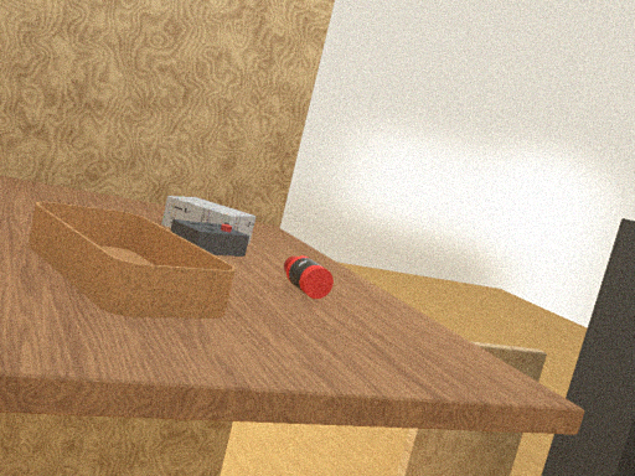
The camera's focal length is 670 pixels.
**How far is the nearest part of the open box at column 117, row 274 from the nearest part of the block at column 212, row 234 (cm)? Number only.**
11.7

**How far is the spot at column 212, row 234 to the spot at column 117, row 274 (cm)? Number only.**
38.8

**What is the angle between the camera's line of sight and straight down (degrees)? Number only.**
82

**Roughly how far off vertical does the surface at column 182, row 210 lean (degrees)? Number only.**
0

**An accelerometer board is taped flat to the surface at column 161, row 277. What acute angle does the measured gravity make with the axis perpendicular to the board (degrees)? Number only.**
90

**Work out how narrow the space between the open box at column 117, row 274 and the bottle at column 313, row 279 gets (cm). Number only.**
16.6

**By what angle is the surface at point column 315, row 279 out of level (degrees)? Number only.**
90

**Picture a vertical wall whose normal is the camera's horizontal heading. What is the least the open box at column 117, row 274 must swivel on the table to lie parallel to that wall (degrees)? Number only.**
50

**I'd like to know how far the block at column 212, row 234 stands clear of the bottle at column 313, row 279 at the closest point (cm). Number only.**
11.5

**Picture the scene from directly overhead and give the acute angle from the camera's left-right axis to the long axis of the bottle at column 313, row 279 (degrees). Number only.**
65

